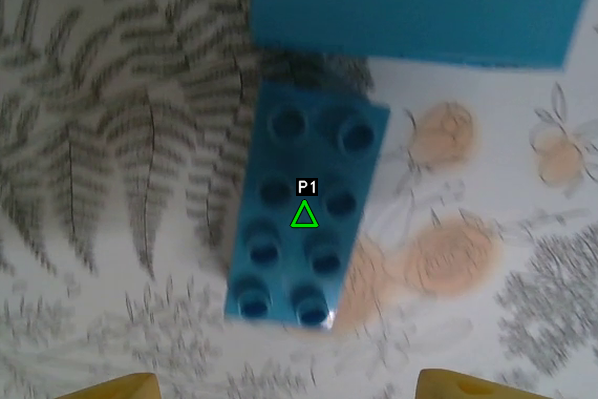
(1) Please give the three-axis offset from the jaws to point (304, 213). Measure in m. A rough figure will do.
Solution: 0.00 right / 0.03 up / 0.02 forward
